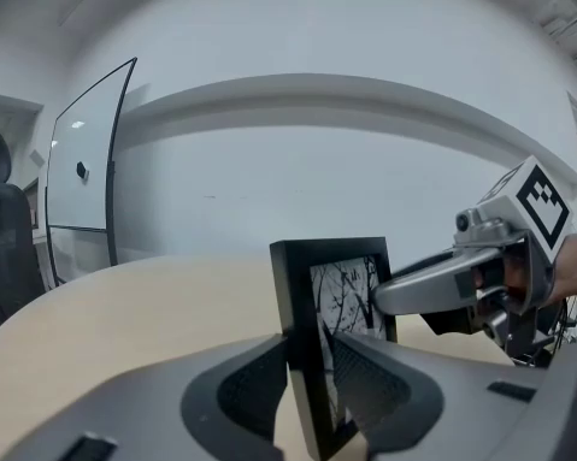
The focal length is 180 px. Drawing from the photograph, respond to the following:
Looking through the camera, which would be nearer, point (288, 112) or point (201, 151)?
point (288, 112)

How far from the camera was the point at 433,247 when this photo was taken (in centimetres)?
65.1

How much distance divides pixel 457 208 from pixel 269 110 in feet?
3.058

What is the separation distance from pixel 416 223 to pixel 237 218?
2.557 ft

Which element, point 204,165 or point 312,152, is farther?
point 204,165

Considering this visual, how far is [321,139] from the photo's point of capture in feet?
2.304

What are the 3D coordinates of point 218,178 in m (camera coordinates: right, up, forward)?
(-0.321, 0.240, 0.809)

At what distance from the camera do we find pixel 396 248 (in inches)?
27.02

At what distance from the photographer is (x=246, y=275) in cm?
52.4

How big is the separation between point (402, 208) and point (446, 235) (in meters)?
0.251

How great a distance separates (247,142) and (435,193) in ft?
2.753

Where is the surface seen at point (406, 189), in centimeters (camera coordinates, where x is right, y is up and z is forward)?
(48.0, 17.8, 65.4)

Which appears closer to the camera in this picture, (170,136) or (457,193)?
(457,193)

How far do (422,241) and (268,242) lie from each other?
0.679 metres

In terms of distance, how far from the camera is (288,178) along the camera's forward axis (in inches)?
29.44

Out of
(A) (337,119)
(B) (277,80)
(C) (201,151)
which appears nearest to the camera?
(B) (277,80)

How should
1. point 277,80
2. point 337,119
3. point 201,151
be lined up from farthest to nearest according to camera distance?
point 201,151, point 337,119, point 277,80

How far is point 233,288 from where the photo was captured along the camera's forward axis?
1.425 ft

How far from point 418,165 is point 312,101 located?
0.518 m

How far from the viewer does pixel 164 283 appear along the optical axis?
428 millimetres

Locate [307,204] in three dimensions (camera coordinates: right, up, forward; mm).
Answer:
(78, 110, 745)

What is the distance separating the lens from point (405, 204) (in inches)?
26.03

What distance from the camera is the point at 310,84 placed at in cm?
61.5
